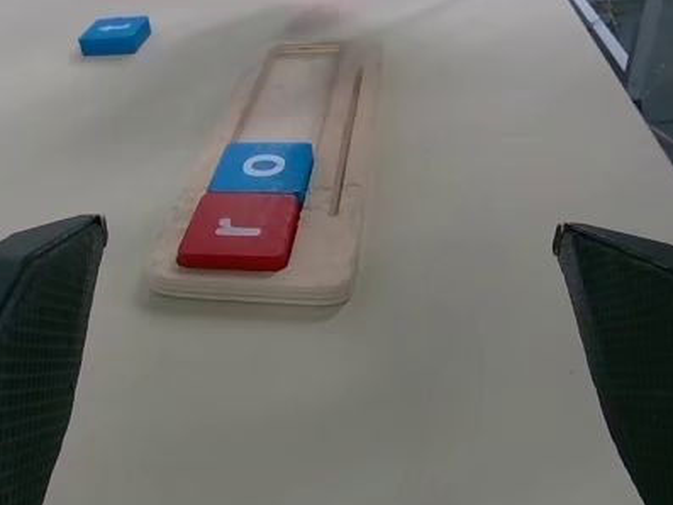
In this photo, of pixel [409, 36] and pixel [339, 129], the more distant one is pixel [409, 36].
From the viewpoint of this photo, pixel [280, 365] is 18.5 cm away.
The estimated depth of pixel [216, 70] from the camera is 33.2 cm.
Looking through the camera, pixel [190, 148] is about 27.6 cm away.
Pixel [280, 365] and pixel [339, 129] sit about 11.7 cm from each other.
A string stretched from pixel [190, 148] to pixel [224, 122] would measure 1.8 cm.
Looking through the camera, pixel [202, 133] is about 28.5 cm away.
Pixel [224, 122] has a depth from the camera of 28.0 cm.
